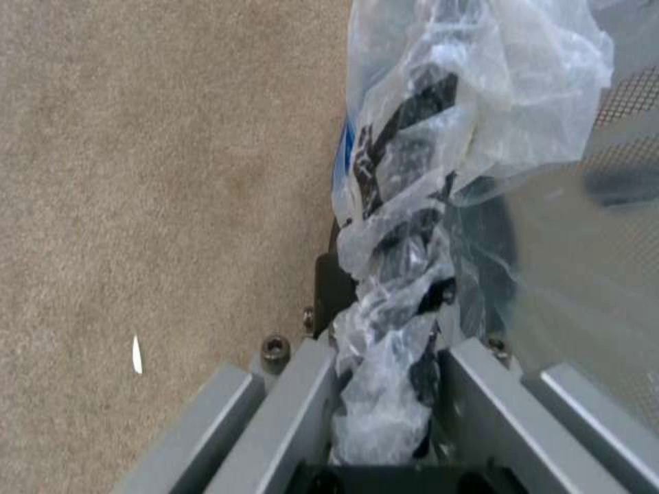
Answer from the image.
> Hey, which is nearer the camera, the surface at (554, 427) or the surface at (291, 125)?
The surface at (554, 427).
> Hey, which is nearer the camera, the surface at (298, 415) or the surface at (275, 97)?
The surface at (298, 415).
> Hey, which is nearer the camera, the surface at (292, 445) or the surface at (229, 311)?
The surface at (292, 445).
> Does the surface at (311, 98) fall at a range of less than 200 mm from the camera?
No.
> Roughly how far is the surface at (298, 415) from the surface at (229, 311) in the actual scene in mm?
Roughly 296 mm.
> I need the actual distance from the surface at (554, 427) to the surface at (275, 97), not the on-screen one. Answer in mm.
Roughly 356 mm.
